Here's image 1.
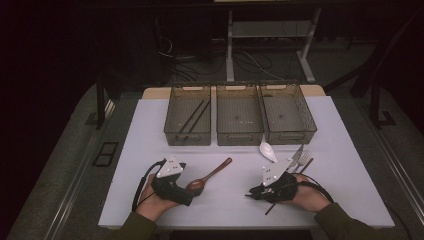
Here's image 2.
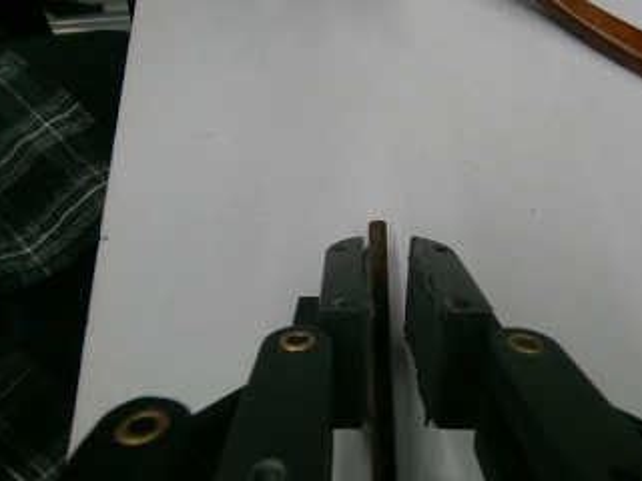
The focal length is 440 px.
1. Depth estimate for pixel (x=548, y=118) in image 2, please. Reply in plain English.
The camera sees pixel (x=548, y=118) in image 2 at a depth of 141 mm.
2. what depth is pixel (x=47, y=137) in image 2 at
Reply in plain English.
The camera sees pixel (x=47, y=137) in image 2 at a depth of 223 mm.
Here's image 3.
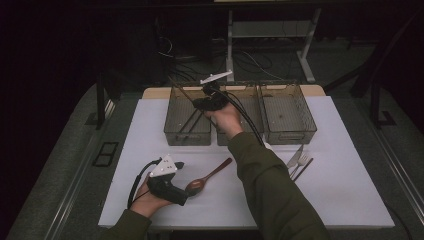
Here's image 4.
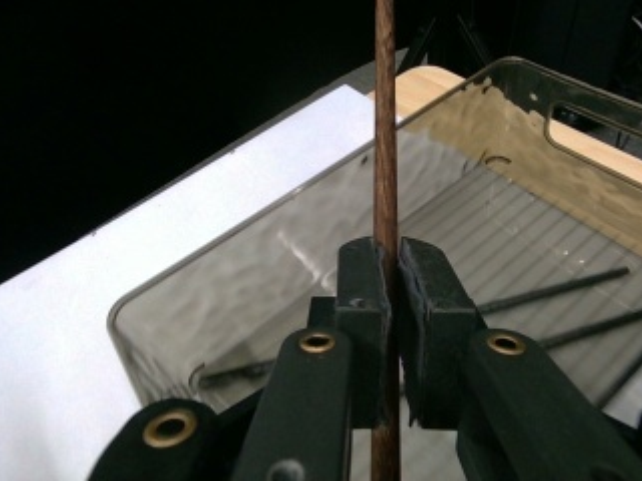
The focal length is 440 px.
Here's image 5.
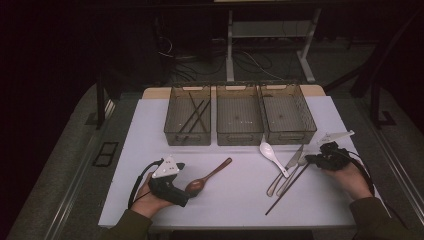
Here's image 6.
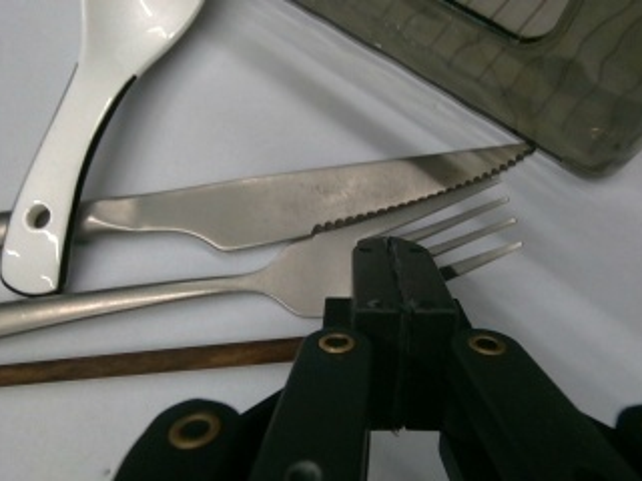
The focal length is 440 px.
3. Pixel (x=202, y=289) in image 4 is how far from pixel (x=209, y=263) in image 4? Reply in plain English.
distance from pixel (x=209, y=263) in image 4 to pixel (x=202, y=289) in image 4 is roughly 16 mm
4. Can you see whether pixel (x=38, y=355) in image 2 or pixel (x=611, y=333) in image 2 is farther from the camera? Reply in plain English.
Ranking pixel (x=38, y=355) in image 2 and pixel (x=611, y=333) in image 2 by depth, the farther comes out as pixel (x=38, y=355) in image 2.
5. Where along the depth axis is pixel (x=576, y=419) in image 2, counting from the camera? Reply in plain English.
The distance from the camera to pixel (x=576, y=419) in image 2 is 48 mm.
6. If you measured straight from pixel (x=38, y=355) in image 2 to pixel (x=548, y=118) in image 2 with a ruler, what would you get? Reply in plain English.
The Euclidean distance from pixel (x=38, y=355) in image 2 to pixel (x=548, y=118) in image 2 measures 228 mm.
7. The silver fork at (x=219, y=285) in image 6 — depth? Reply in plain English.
The camera is separated from the silver fork at (x=219, y=285) in image 6 by 116 mm.
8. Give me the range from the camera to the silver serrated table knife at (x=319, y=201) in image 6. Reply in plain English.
The camera is separated from the silver serrated table knife at (x=319, y=201) in image 6 by 124 mm.
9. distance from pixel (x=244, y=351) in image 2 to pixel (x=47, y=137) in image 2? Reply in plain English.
In the real scene, pixel (x=244, y=351) in image 2 and pixel (x=47, y=137) in image 2 are separated by 179 mm, point to point.
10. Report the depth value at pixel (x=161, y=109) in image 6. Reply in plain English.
The depth of pixel (x=161, y=109) in image 6 is 140 mm.
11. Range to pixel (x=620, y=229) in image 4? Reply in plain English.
Seen from the camera, pixel (x=620, y=229) in image 4 lies at a depth of 245 mm.
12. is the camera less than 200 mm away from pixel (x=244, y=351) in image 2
Yep.
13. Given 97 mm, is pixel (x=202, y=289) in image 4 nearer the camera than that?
Nope.
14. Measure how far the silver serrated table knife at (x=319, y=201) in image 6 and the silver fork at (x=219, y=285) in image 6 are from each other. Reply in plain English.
The silver fork at (x=219, y=285) in image 6 lies at a distance from the silver serrated table knife at (x=319, y=201) in image 6 of about 36 mm.
